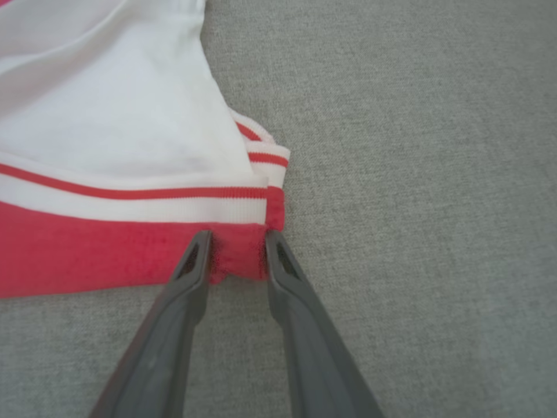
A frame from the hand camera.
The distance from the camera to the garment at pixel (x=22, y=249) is 91 mm.
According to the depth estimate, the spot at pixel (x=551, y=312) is 111 mm from the camera.
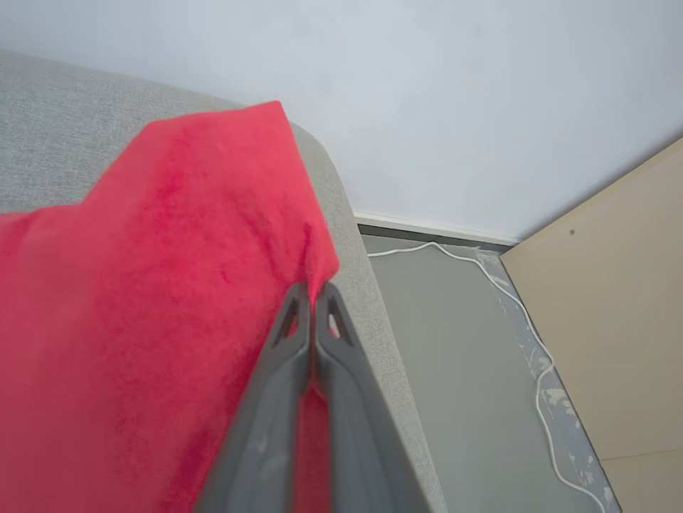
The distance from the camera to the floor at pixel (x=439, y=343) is 744 mm.
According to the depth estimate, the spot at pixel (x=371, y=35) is 417 mm from the camera.
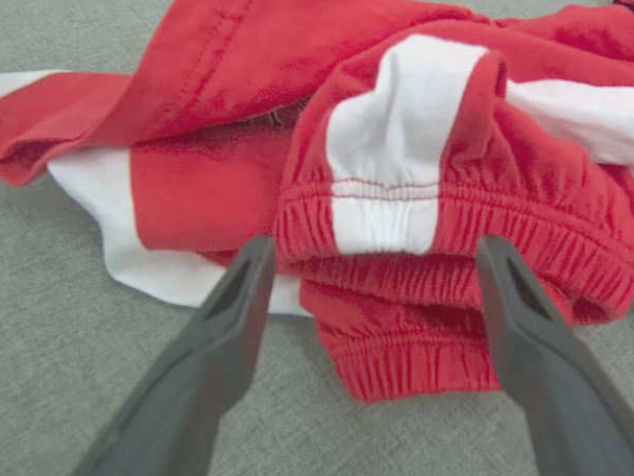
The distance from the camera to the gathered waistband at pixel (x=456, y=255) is 124 mm.
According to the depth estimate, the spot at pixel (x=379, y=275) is 132 mm from the camera.
